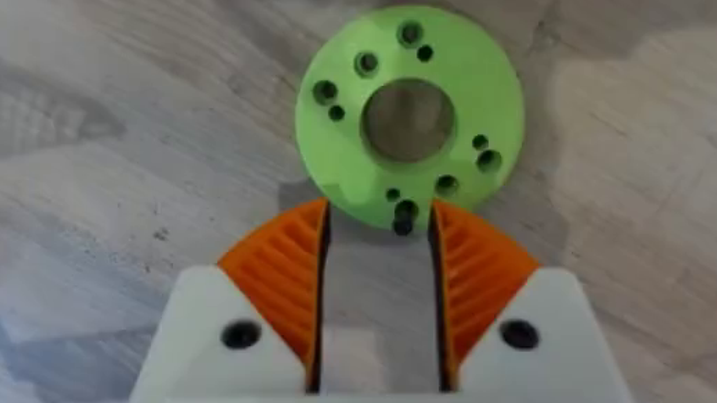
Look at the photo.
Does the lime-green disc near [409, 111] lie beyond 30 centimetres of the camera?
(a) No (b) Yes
a
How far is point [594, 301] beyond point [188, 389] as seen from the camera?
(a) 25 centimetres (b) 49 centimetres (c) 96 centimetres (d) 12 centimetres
d
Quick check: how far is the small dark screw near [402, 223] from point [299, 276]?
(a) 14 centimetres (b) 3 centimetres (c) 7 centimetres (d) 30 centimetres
c
